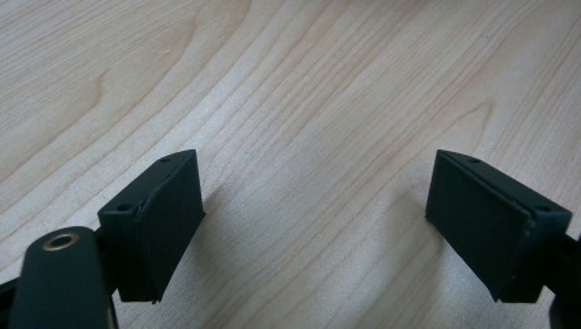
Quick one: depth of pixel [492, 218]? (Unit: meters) 0.066 m
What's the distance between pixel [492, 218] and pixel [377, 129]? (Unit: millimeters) 61 mm
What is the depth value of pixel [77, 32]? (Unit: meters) 0.144 m
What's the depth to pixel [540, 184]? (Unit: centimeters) 11.0 cm
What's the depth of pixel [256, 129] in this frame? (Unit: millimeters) 120 mm
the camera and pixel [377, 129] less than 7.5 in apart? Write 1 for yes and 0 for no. 1
